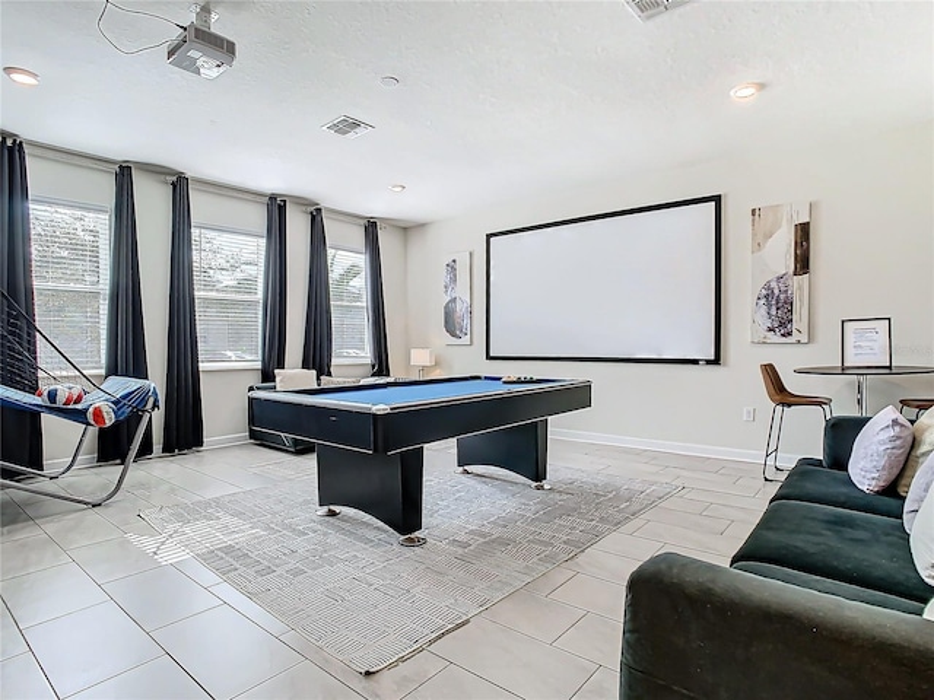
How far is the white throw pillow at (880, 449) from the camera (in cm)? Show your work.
Endpoints: (899, 411), (858, 488)
Real size ≈ 35.8 cm
Size in pixels = sqrt((899 - 858)^2 + (488 - 411)^2) = 87 px
Focal length ≈ 530 px
Depth = focal length * real size / size in pixels = 530 * 35.8 / 87 = 218.1 cm
